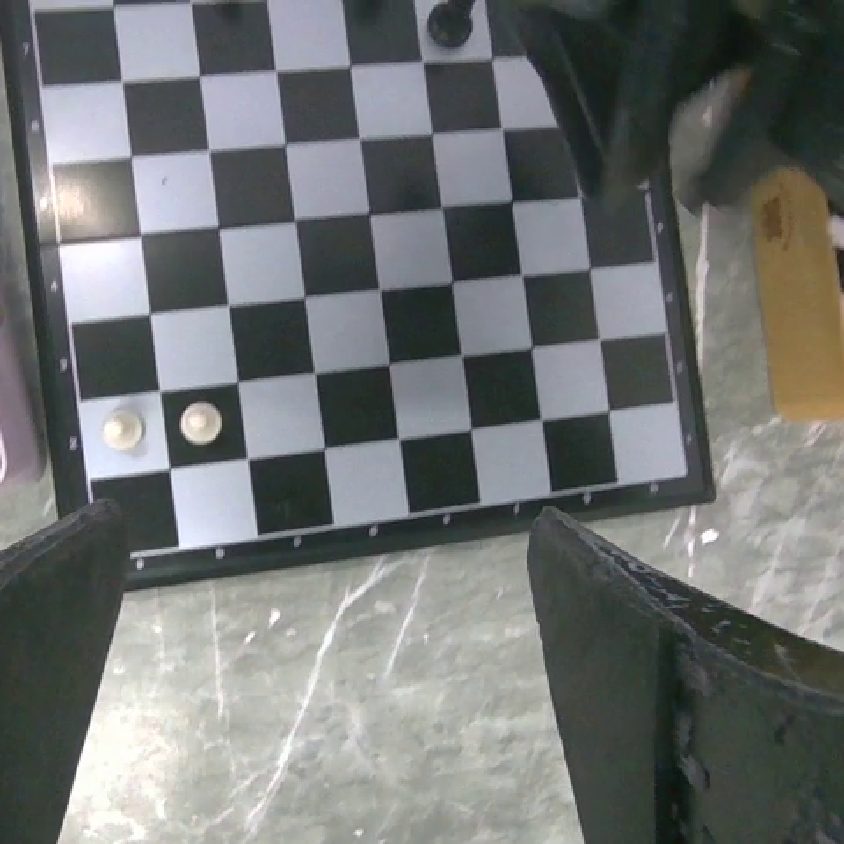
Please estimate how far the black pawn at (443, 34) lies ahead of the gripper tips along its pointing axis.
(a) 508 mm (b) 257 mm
(b) 257 mm
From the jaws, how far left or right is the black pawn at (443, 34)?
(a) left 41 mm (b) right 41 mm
(b) right 41 mm
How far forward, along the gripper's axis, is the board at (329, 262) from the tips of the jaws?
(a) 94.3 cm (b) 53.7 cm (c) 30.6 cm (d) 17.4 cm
(d) 17.4 cm
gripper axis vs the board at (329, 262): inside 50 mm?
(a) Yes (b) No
(b) No
